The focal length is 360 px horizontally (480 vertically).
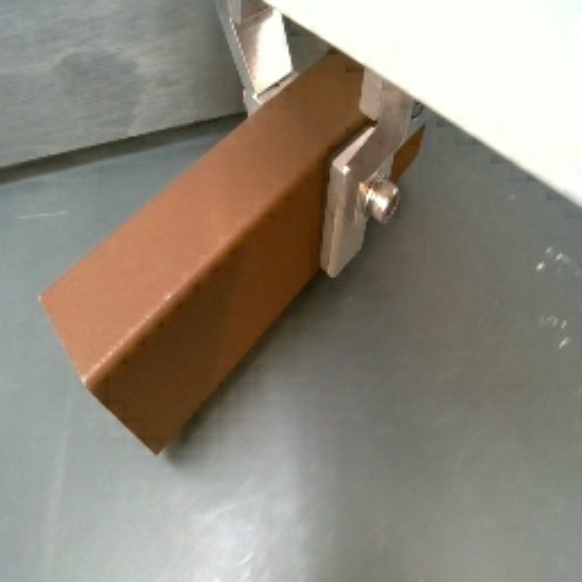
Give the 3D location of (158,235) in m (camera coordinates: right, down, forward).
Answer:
(-0.038, -0.013, 0.107)

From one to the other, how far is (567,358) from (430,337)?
49mm

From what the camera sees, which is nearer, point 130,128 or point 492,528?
point 492,528

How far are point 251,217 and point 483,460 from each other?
0.10 m

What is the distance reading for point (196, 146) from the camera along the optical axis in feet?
0.67

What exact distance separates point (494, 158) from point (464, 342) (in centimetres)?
8.7

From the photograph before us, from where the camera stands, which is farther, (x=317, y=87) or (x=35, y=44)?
(x=35, y=44)

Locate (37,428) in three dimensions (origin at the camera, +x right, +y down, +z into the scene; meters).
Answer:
(-0.097, 0.040, 0.138)

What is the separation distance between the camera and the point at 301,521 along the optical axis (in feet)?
0.38

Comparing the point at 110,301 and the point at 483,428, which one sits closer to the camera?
the point at 110,301

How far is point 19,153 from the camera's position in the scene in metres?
0.20

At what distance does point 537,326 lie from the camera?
0.14m

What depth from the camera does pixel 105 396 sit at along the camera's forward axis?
0.09 metres

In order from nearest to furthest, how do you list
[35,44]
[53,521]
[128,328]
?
[128,328] → [53,521] → [35,44]

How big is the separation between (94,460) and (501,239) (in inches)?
7.12

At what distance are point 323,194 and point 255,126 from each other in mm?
30

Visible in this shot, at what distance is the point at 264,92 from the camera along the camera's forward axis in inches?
5.76

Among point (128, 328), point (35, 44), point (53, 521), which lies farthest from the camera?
point (35, 44)

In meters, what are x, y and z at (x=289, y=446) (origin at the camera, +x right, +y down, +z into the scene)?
(0.002, 0.041, 0.126)

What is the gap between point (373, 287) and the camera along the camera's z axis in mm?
153

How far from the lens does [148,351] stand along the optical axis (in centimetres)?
9.9

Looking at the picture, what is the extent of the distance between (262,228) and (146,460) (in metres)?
0.08

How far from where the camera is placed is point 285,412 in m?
0.13
